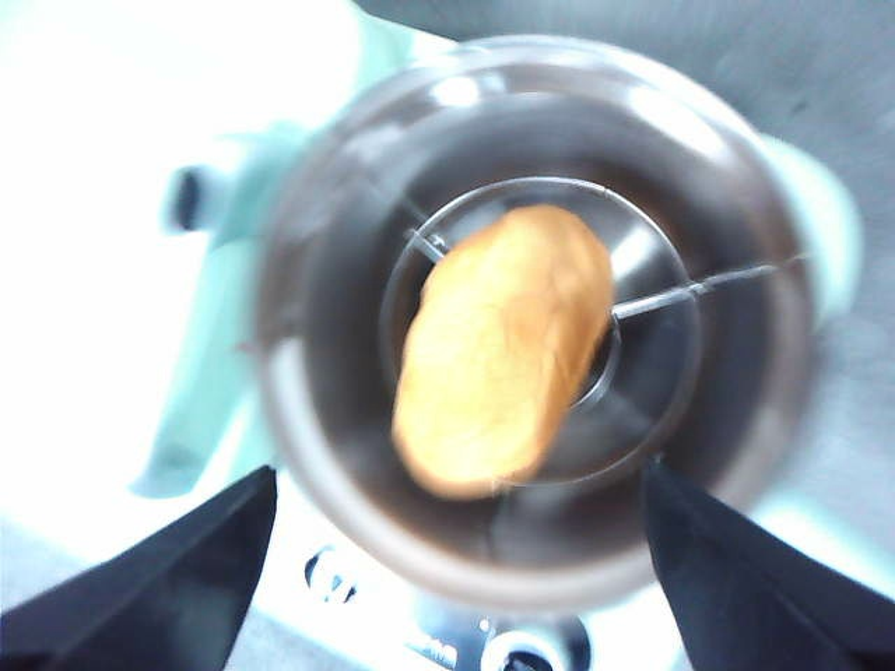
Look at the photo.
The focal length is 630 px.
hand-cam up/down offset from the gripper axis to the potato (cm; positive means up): 1.3
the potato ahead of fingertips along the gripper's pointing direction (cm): 5.3
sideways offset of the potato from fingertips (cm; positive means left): -1.2
